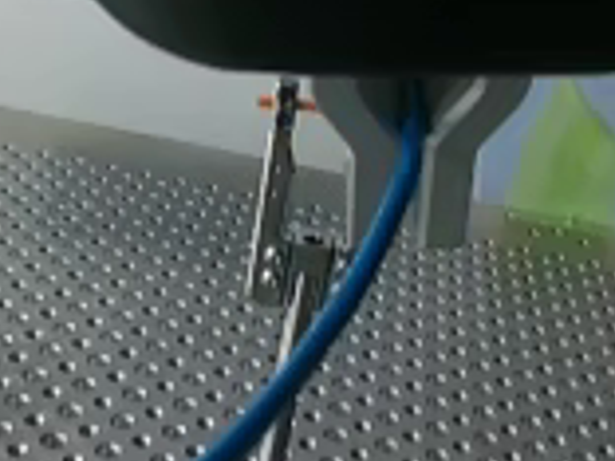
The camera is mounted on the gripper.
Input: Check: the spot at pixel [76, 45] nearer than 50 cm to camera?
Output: No
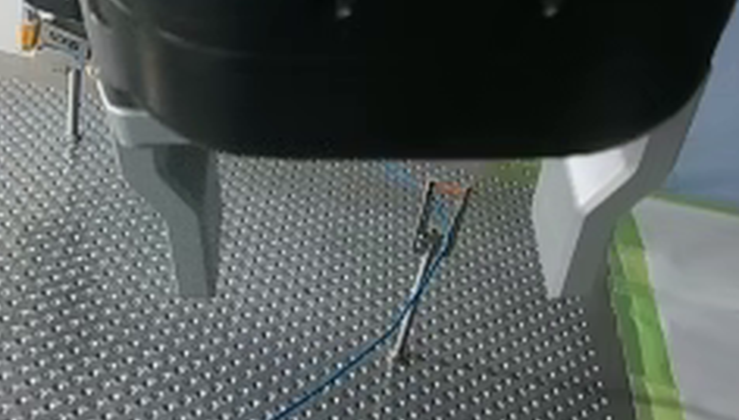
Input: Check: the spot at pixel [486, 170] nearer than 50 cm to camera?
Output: No
